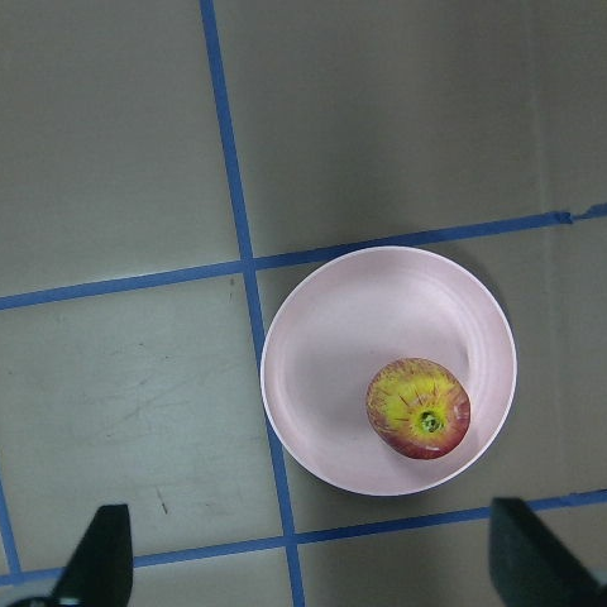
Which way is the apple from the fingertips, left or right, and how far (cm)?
9.9 to the right
